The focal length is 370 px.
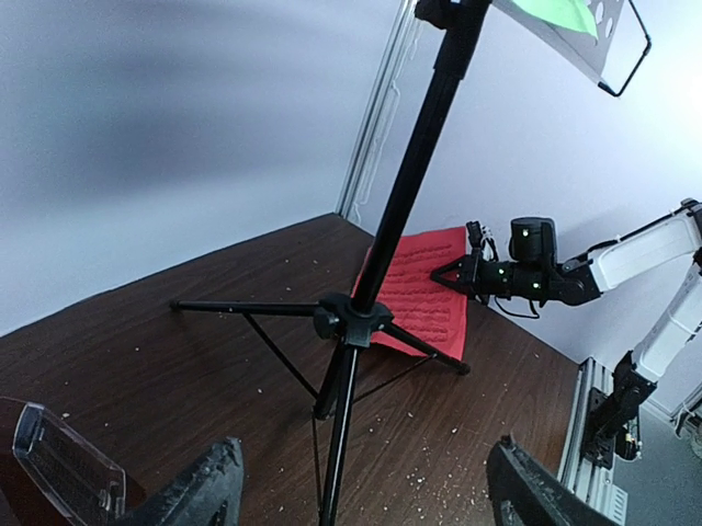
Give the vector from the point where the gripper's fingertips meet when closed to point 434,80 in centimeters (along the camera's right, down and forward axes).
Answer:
(4.7, -17.8, 12.1)

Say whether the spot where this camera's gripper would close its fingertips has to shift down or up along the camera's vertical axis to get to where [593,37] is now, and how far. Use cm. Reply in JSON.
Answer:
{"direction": "up", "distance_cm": 16.9}

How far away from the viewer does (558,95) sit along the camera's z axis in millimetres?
607

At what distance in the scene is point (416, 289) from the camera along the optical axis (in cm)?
67.6

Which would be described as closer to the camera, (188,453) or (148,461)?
(148,461)

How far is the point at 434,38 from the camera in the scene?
70.4 centimetres

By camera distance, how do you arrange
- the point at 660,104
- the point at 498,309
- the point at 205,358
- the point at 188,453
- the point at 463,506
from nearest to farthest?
the point at 188,453 < the point at 463,506 < the point at 205,358 < the point at 660,104 < the point at 498,309

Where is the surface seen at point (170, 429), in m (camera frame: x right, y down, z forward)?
(-0.217, 0.177, 0.357)

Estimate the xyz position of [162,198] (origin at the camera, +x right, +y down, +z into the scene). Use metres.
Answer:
(-0.310, -0.118, 0.512)

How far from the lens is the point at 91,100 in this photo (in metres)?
0.338

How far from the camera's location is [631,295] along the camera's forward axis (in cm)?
64.1

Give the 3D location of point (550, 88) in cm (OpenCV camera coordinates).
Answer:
(37.9, -37.3, 61.1)

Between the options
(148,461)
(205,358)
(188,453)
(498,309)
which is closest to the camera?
(148,461)

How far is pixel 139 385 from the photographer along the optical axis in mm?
387

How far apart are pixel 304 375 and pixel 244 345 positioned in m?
0.096

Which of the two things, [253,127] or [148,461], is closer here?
[148,461]

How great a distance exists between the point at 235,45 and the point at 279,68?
0.106m

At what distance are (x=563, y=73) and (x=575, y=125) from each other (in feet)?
0.354

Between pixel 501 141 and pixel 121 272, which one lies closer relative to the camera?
pixel 121 272

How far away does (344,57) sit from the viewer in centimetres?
66.9

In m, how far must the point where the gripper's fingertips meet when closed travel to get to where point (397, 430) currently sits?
0.395

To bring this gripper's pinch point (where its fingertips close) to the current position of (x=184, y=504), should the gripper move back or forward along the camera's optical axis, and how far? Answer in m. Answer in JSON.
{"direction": "back", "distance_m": 0.032}

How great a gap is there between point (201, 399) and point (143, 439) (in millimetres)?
92

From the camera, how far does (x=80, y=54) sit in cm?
29.2

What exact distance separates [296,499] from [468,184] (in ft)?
2.288

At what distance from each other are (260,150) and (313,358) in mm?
385

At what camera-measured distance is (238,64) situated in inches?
19.35
